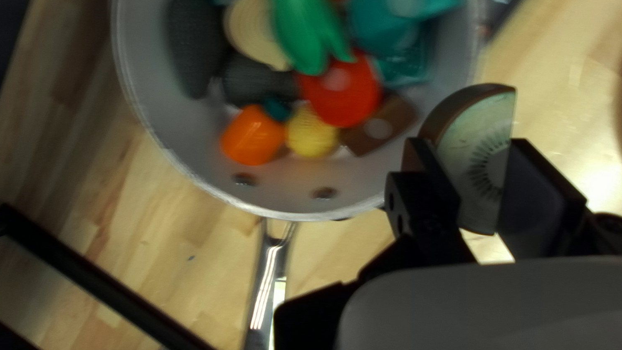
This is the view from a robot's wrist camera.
Checking the kiwi slice located at 477,136 against the pot located at 169,142, the farther from the camera turns out to be the pot.
Going straight from the kiwi slice located at 477,136 to the pot located at 169,142 covers 170 mm.
Straight-line distance, the spot at pixel 475,187 to the spot at pixel 575,347: 91 mm.
